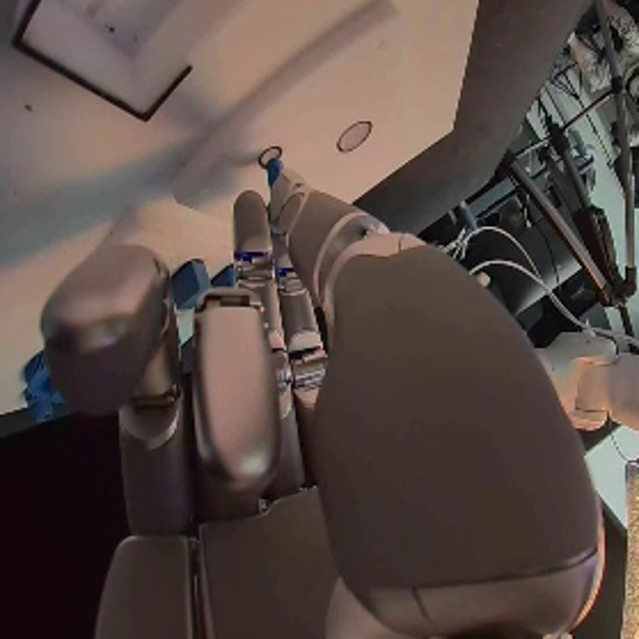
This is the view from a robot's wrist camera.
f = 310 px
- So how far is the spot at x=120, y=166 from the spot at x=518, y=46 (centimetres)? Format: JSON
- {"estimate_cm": 25.3}
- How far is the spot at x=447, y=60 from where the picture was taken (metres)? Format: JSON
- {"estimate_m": 0.144}
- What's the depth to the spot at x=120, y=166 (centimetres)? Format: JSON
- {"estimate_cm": 9.9}
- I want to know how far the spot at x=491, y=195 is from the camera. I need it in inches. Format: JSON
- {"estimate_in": 46.8}
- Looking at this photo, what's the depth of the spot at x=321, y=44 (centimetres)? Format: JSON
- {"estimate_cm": 9.8}
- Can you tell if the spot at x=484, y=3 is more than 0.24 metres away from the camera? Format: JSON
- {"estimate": false}
